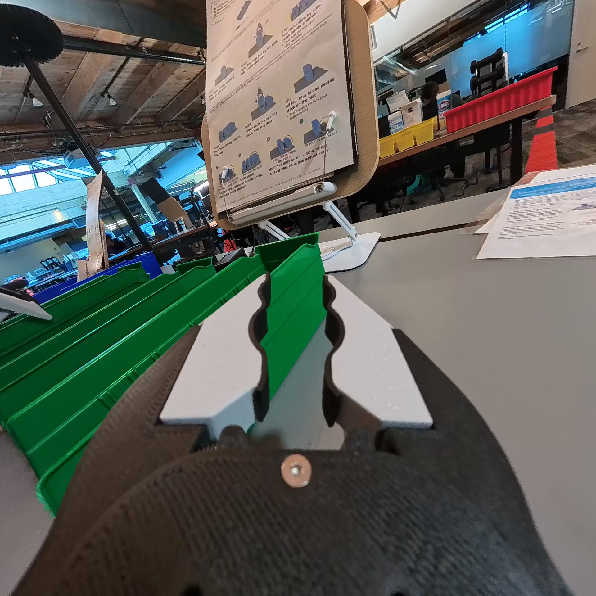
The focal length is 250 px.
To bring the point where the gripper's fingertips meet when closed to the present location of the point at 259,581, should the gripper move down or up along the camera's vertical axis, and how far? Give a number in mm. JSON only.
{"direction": "down", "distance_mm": 57}

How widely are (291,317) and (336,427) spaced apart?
0.358 ft

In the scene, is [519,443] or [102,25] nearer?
[519,443]

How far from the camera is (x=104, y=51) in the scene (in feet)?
10.29

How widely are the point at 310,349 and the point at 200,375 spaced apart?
0.21 m

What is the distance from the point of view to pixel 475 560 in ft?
0.13

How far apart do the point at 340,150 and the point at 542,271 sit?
268 millimetres

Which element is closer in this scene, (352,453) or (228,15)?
(352,453)

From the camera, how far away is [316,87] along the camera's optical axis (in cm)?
34.1

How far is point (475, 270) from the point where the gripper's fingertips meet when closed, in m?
0.25

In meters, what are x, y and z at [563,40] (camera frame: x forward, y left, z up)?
(4.586, -4.870, 4.728)

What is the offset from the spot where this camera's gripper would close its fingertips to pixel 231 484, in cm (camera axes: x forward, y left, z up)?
(-10.5, 1.3, -5.0)

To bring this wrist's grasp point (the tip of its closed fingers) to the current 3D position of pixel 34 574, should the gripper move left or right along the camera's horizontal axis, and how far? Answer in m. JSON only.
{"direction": "left", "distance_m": 0.043}

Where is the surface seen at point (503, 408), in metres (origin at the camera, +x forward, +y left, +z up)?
(0.158, -0.130, -0.070)

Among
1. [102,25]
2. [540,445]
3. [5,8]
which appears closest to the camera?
[540,445]

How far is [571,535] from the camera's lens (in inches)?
4.21

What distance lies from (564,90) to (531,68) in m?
0.76

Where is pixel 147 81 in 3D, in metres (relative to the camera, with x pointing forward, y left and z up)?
(4.871, 2.923, 4.217)

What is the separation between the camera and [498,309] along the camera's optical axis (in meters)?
0.23

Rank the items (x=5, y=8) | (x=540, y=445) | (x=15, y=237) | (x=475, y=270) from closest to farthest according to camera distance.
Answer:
(x=540, y=445)
(x=475, y=270)
(x=5, y=8)
(x=15, y=237)

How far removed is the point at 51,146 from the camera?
4961 mm

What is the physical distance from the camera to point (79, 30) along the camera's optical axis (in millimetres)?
3049

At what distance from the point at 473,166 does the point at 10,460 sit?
198.19 inches

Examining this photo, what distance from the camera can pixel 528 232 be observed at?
0.32m

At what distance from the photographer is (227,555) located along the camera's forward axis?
40mm

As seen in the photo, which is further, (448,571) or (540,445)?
(540,445)

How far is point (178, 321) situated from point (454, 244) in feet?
1.25
